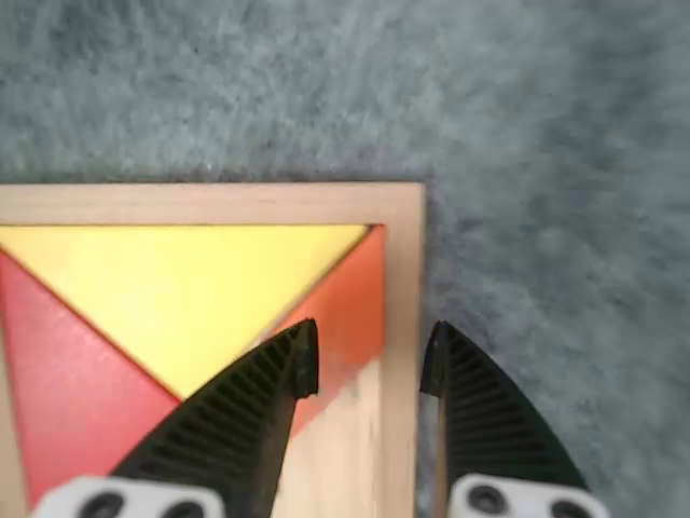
In the real scene, the point at column 356, row 70 and the point at column 530, row 472 are separated by 0.105 m, point to point.
The scene depth at the point at column 356, row 70 is 0.134 m.
The point at column 211, row 449 is at a depth of 0.085 m.
